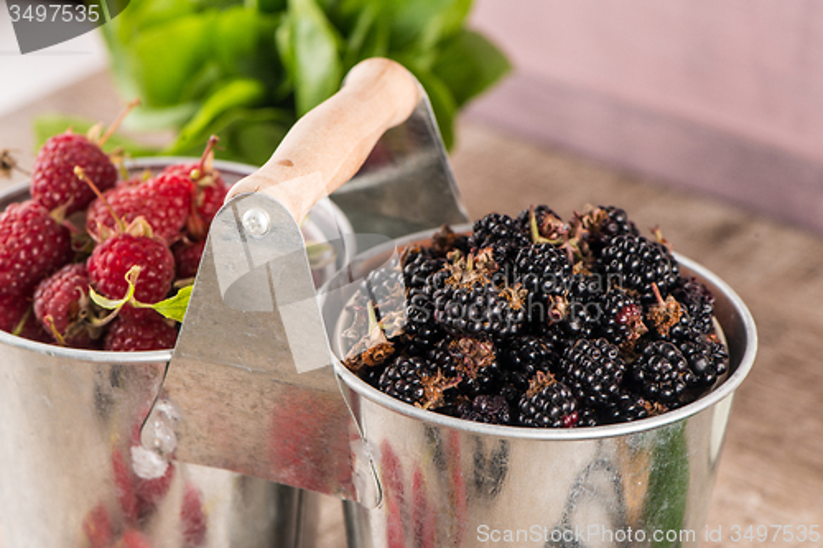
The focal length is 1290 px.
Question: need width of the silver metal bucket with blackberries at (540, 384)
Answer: 9.2 cm

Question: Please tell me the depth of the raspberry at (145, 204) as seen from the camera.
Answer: 34.0 cm

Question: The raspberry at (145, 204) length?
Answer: 2.8 cm

